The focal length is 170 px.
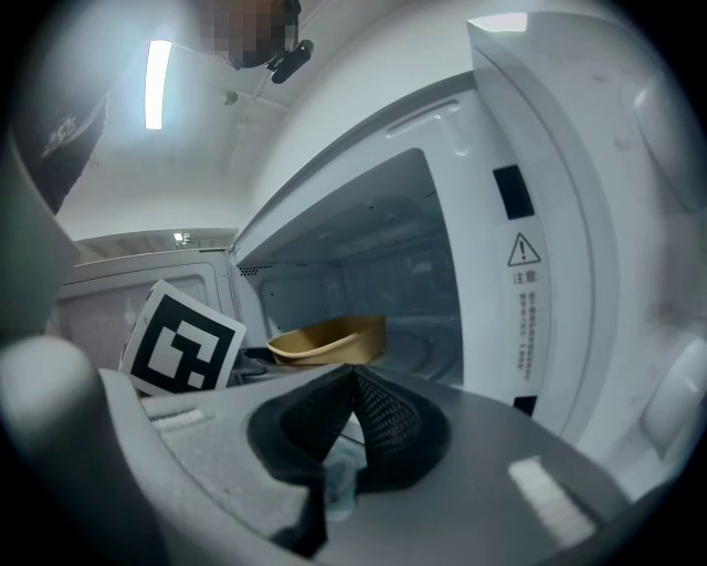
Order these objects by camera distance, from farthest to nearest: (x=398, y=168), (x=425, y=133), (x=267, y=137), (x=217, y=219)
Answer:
(x=217, y=219) > (x=267, y=137) > (x=398, y=168) > (x=425, y=133)

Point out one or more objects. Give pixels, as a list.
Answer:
- warning label (518,276)

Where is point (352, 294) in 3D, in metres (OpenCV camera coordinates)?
(-0.004, 0.033, 0.447)

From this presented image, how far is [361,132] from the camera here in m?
0.081

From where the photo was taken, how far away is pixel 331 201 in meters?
0.116

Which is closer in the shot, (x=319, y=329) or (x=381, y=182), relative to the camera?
(x=381, y=182)

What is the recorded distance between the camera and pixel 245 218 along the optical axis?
2.360 meters

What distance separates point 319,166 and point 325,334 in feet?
0.849

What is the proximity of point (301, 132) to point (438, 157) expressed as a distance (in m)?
1.841

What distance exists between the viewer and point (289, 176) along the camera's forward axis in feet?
4.539

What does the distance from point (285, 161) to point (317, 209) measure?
1.880 m

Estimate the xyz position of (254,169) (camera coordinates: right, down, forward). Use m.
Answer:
(-1.562, -1.764, 2.089)

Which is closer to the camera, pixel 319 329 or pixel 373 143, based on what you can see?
pixel 373 143

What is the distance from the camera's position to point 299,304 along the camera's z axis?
13.53 inches

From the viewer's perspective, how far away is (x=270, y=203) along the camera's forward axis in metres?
0.145

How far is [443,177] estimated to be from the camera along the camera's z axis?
0.065 metres

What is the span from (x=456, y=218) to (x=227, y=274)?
293 mm

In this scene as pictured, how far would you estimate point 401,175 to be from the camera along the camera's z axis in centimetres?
9.3
